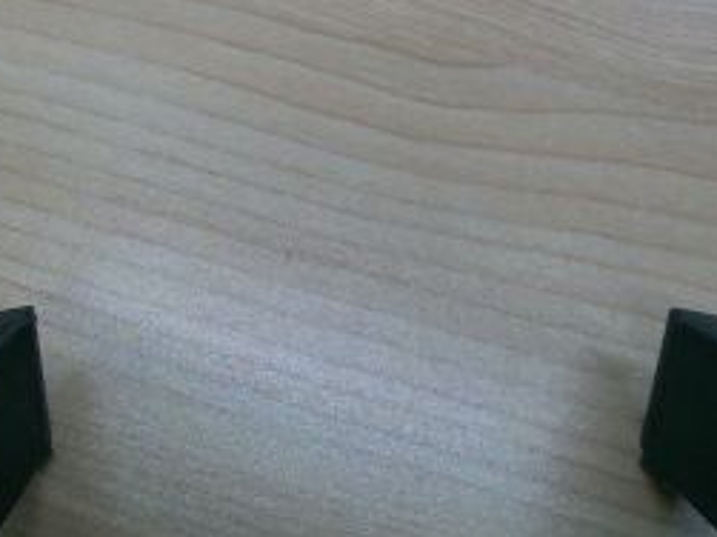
By my estimate, point [4, 461] is 6.9 centimeters from the camera.
In the comparison between point [575, 4] and point [89, 307], the closer to the camera is point [89, 307].
Point [12, 321] has a depth from the camera of 7.4 centimeters.
The range from the camera to point [604, 29] is 13.4 centimeters.
Point [89, 498] lies at roughly 9.0 centimeters from the camera.
In this image, the depth of point [392, 349] is roughly 10.4 centimeters.
The 3D distance between point [12, 321] and point [4, 461] comes to 1.7 centimeters.
